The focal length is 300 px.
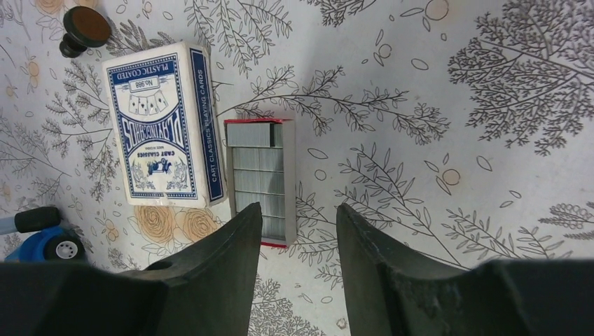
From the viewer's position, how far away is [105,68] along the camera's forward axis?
17.9cm

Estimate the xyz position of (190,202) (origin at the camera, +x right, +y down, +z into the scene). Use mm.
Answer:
(-63, 18, 173)

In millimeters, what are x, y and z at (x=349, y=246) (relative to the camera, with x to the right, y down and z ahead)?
(17, 25, 101)

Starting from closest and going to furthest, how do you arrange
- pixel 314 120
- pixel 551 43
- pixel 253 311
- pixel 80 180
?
pixel 551 43
pixel 314 120
pixel 253 311
pixel 80 180

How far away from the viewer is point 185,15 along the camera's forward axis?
174 mm

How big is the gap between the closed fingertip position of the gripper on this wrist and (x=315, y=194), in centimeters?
1.8

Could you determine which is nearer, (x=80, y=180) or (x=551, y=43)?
(x=551, y=43)

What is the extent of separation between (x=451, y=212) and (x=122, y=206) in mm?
221

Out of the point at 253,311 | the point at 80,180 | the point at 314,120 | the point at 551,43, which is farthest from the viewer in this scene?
the point at 80,180

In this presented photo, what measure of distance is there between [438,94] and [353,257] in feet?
0.273

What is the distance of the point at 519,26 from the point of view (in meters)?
0.116

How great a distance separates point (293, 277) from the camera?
0.587 feet

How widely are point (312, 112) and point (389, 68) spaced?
0.042 m

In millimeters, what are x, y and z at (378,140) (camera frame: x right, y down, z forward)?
(38, -15, 145)

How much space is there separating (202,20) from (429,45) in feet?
0.400

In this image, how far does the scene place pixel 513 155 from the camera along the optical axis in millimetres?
125

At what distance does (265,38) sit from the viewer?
0.518 feet

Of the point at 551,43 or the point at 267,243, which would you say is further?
the point at 267,243

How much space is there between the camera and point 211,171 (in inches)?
6.77

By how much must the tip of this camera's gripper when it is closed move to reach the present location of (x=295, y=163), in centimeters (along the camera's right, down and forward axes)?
(-0.2, -2.3, 1.5)

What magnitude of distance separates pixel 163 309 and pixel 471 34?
0.142 m

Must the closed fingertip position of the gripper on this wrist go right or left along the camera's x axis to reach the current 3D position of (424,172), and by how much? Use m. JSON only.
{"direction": "right", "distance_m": 0.058}

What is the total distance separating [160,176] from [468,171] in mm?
164

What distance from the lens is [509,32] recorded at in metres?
0.118

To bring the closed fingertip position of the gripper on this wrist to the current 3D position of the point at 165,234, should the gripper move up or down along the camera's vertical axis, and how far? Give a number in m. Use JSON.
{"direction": "down", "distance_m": 0.027}

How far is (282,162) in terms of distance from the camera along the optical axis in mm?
157

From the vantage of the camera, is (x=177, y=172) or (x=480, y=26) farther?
(x=177, y=172)
